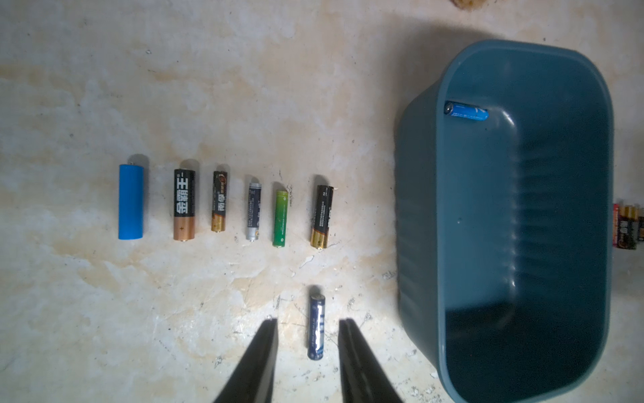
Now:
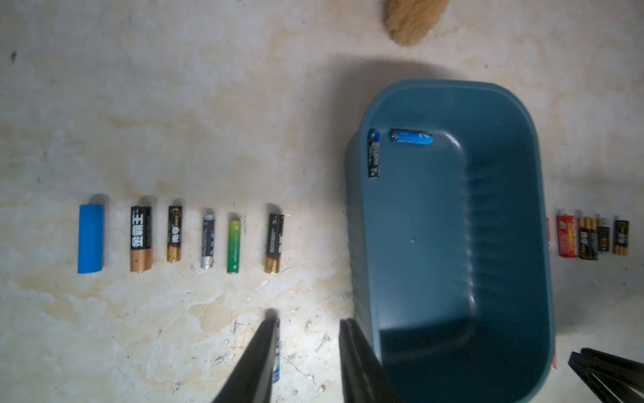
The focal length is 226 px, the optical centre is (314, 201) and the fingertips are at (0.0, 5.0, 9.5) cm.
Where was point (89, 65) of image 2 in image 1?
[126, 6]
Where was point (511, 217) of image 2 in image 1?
[569, 200]
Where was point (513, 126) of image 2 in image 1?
[583, 101]
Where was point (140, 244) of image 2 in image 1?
[184, 211]
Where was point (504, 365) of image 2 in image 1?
[549, 349]
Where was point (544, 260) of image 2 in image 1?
[607, 245]
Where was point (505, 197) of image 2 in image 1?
[563, 179]
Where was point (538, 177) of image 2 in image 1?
[609, 157]
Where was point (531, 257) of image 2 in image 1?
[590, 242]
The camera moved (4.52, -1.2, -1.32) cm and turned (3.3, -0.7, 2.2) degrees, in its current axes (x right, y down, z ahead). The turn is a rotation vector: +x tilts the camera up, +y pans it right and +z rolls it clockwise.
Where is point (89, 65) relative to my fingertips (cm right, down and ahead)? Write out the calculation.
Match in image 1: (126, 6)
Lens distortion: small
Corrected for the turn = (126, 6) rotated by (-3.3, 0.7, -2.2) degrees = (132, 36)
Shift in x = 132 - 89 = 43 px
Pixels from centre = 132 - 314 = -182 px
Depth = (focal length · move right - pixels from centre · move ahead) / shift = (226 · 4.52 - (-182) · (-1.32)) / 43 = (1021.52 - 240.24) / 43 = 781.28 / 43 = 18.2 cm
Right of the camera ≈ -18.2 cm
Down from the camera ≈ -10.4 cm
Offset = (right, down, depth) - fingertips = (-18.2, -10.4, 18.2) - (0.0, 5.0, 9.5) = (-18.2, -15.4, 8.7) cm
Would the fingertips close on that exact spot? no
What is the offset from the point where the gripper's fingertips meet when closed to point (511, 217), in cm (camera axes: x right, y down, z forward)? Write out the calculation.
Match in image 1: (569, 200)
Lens distortion: small
Corrected for the turn = (569, 200) rotated by (-3.3, 0.7, -2.2) degrees = (575, 203)
Shift in x = 575 - 511 = 64 px
Pixels from centre = 575 - 314 = 261 px
Depth = (focal length · move right - pixels from centre · move ahead) / shift = (226 · 4.52 - 261 · (-1.32)) / 64 = (1021.52 - (-344.52)) / 64 = 1366.04 / 64 = 21.3 cm
Right of the camera ≈ 18.7 cm
Down from the camera ≈ 1.3 cm
Offset = (right, down, depth) - fingertips = (18.7, 1.3, 21.3) - (0.0, 5.0, 9.5) = (18.7, -3.7, 11.8) cm
Would the fingertips close on that exact spot? no
